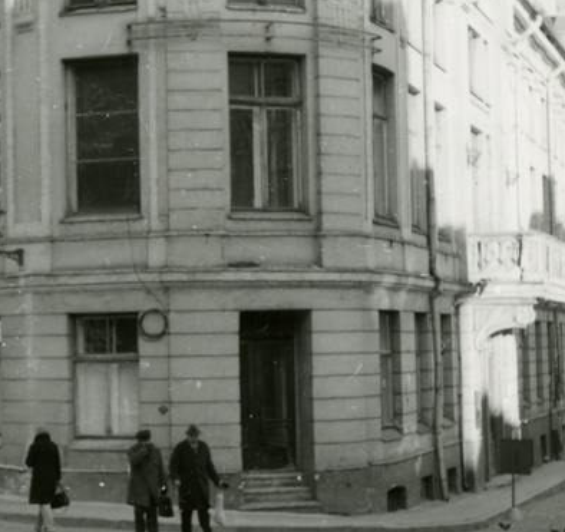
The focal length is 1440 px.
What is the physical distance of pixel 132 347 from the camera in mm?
24112

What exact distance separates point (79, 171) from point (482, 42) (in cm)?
1452

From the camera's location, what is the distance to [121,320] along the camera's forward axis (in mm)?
24157

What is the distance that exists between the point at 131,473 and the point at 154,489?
0.49 metres

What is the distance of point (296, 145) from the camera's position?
970 inches

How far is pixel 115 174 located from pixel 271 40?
3460mm

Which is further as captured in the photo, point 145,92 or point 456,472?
point 456,472

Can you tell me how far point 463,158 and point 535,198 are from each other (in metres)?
10.6

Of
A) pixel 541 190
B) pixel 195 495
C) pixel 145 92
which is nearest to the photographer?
pixel 195 495

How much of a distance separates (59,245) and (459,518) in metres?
8.08

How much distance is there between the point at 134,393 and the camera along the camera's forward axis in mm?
24107

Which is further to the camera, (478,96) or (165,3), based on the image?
(478,96)

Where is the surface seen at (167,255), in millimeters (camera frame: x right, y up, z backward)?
(-1895, 163, -23683)

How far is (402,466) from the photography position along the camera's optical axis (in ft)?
85.8

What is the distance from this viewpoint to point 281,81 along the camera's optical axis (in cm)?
2462

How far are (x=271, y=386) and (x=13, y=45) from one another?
7519mm

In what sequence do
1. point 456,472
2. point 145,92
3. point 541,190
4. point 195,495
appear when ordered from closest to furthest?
point 195,495 < point 145,92 < point 456,472 < point 541,190

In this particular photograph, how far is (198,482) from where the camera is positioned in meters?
20.2

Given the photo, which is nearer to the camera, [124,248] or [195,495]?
[195,495]

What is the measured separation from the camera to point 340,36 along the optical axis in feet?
80.9

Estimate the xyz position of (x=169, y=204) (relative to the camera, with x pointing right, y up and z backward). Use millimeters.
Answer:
(-1856, 1018, -23786)

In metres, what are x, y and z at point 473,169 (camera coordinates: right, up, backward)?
(4.53, 2.29, -34.85)

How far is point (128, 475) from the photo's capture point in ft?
78.1
